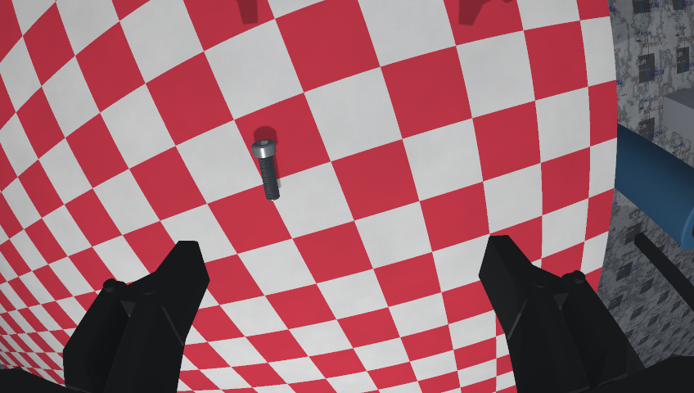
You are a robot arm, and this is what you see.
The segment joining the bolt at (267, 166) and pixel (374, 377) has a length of 281 mm.
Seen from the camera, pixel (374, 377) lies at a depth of 355 mm.
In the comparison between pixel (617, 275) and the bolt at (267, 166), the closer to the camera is the bolt at (267, 166).
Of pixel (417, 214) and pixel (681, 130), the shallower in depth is pixel (417, 214).
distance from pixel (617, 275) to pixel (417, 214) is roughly 1623 mm
